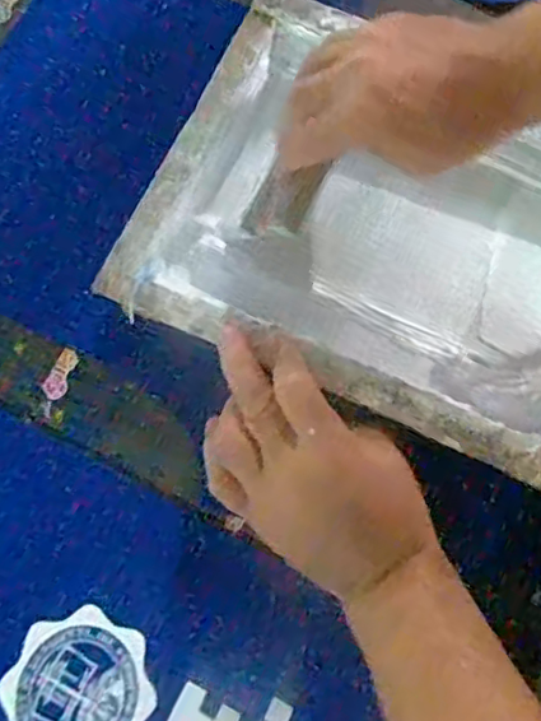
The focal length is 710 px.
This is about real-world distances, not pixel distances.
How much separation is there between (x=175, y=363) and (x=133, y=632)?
16.6 centimetres

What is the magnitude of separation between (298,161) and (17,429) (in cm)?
26.4

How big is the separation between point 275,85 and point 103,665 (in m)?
0.387

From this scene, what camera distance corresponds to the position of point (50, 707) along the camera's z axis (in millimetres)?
490

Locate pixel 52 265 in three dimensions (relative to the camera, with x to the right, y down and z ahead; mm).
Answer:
(-153, -72, 538)

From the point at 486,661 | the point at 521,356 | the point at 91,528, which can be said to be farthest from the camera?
the point at 91,528

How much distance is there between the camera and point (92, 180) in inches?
21.52

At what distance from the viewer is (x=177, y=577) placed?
1.632 feet

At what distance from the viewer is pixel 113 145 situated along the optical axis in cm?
54.7

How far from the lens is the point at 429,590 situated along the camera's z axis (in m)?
0.399

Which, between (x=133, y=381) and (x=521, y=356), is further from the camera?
(x=133, y=381)

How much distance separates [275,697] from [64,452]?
201mm

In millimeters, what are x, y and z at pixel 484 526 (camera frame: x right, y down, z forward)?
(126, 95, 427)

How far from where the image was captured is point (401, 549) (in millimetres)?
412

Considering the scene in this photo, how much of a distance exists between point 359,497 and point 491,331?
14.1 cm

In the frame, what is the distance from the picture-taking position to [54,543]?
0.500m

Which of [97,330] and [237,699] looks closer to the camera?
[237,699]

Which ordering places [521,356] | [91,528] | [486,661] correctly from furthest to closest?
[91,528] → [521,356] → [486,661]

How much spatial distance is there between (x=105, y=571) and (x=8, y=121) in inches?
13.13

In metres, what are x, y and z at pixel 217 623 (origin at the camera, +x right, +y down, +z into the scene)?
(-0.029, 0.157, 0.490)

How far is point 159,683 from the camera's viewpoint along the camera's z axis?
1.571 feet

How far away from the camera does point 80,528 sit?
0.503 meters
